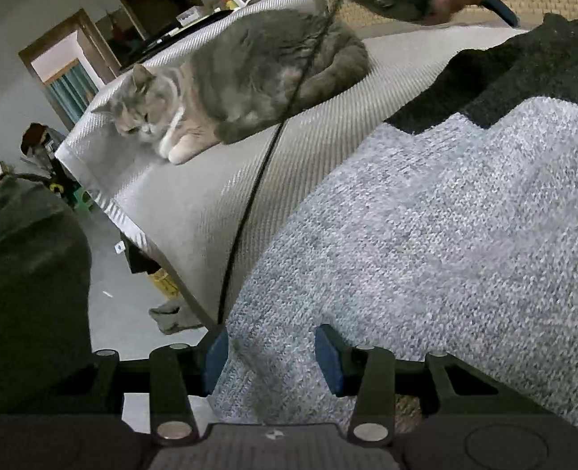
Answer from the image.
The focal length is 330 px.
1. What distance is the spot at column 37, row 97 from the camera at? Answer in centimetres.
roughly 276.3 centimetres
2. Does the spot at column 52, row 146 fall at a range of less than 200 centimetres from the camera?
no
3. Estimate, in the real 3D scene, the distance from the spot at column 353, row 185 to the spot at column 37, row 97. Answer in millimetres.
roughly 4188 millimetres
